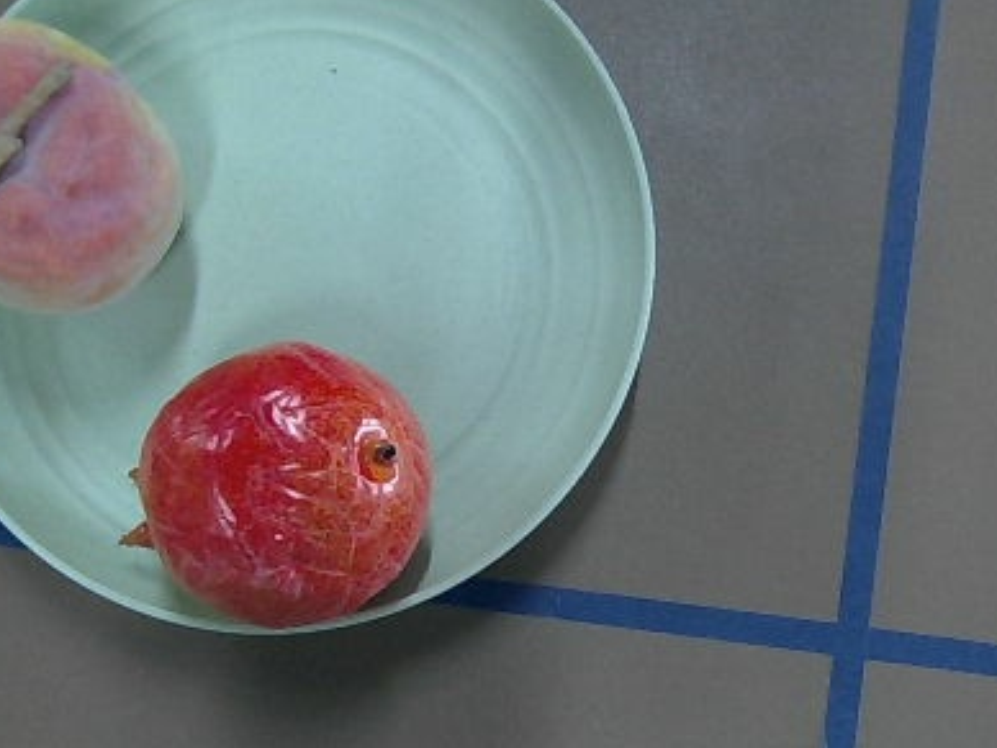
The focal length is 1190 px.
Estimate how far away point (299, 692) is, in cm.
38.2
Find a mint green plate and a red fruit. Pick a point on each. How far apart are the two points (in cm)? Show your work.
Mint green plate: at (420, 194), depth ≈ 38.8 cm
Red fruit: at (281, 476), depth ≈ 30.9 cm
Offset across the image ≈ 10.0 cm
Depth offset = 38.8 − 30.9 = 7.9 cm
Total distance = √(offset across the image² + depth offset²) = √(10.0² + 7.9²) = 12.7 cm
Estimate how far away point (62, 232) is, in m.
0.326
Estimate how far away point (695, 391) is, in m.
0.386
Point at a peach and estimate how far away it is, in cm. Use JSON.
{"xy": [24, 168], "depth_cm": 32.0}
